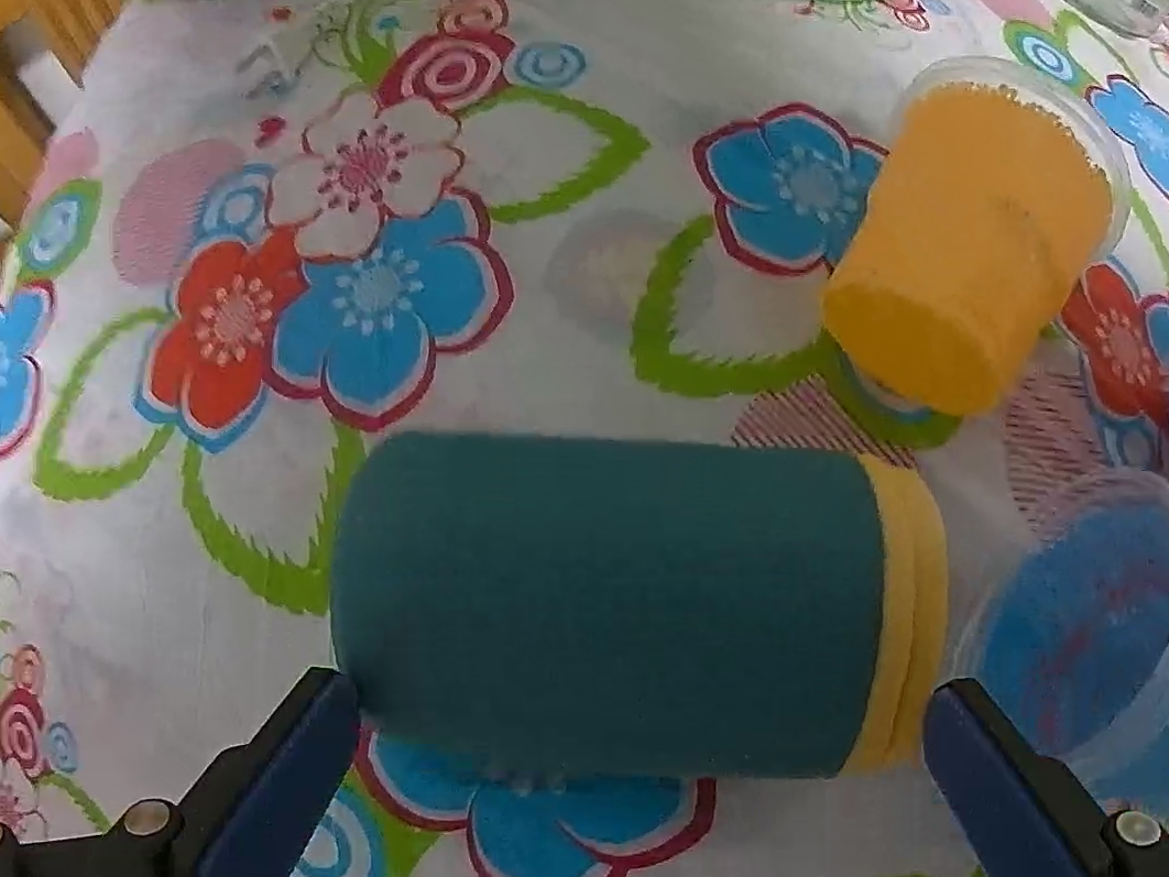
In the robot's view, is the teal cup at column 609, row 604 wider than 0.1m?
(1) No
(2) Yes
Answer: 1
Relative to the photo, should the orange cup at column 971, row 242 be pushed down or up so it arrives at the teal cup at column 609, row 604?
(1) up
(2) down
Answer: 2
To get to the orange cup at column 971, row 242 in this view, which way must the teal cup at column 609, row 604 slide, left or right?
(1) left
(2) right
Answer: 2
